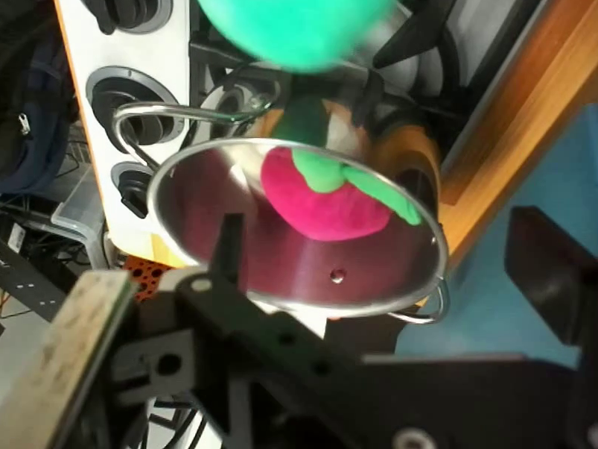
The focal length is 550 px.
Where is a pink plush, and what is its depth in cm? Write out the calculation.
Location: (334, 216)
Endpoints: (260, 172), (370, 234)
Size in pixels = √((370 - 260)² + (234 - 172)²) = 126 px
Real size ≈ 6.2 cm
Depth = focal length · real size / size in pixels = 550 · 6.2 / 126 = 27.1 cm
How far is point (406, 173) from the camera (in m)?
0.223
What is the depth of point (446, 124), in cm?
26.3
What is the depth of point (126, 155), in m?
0.360
